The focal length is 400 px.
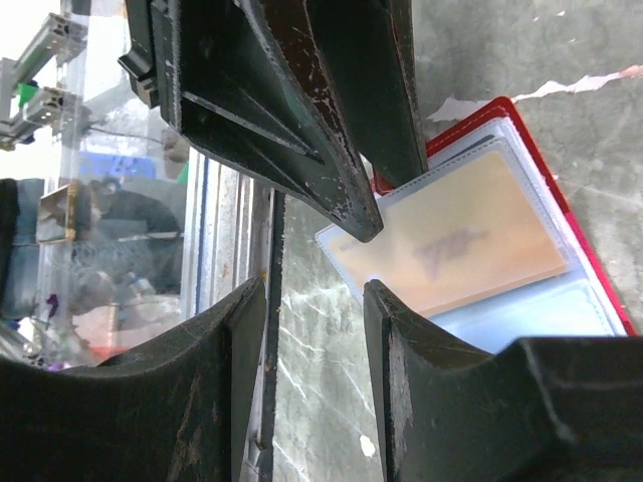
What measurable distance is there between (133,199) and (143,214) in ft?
0.107

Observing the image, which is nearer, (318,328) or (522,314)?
(522,314)

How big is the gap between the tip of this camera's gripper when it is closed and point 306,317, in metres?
0.099

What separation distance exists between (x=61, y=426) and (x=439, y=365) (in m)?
0.037

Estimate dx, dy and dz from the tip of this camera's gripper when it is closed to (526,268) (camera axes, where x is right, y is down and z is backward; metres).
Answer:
(0.080, -0.005, -0.003)

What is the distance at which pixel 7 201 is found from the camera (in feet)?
2.907

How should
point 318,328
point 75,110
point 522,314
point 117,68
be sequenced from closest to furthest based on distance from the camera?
point 522,314 < point 318,328 < point 117,68 < point 75,110

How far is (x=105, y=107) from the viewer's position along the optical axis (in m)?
0.513

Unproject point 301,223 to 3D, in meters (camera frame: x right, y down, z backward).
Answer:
(-0.017, -0.009, -0.251)

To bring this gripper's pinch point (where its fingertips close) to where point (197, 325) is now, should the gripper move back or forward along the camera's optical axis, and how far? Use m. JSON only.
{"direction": "back", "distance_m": 0.050}

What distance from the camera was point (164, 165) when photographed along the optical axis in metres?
0.394

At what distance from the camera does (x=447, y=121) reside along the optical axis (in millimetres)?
190

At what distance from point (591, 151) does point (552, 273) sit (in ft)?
0.164

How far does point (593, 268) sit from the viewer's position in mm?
146

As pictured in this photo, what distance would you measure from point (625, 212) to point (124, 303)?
1.472 ft

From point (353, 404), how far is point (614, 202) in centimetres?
15.6

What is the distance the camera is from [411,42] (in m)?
0.135

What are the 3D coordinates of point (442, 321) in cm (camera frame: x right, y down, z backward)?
(5.0, 3.7, -17.5)

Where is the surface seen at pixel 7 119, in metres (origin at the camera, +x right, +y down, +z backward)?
(-0.632, -0.232, -0.768)

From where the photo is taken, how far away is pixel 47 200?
603mm

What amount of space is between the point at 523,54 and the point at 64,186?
0.592 m

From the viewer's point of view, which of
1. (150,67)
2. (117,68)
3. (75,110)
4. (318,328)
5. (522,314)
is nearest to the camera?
(150,67)

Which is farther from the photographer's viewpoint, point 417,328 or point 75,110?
point 75,110

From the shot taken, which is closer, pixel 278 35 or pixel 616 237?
pixel 278 35

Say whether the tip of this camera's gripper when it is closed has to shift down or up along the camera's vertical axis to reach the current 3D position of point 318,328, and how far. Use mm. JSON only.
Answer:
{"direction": "down", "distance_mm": 37}

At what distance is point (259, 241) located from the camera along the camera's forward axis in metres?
0.290

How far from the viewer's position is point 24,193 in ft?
2.896
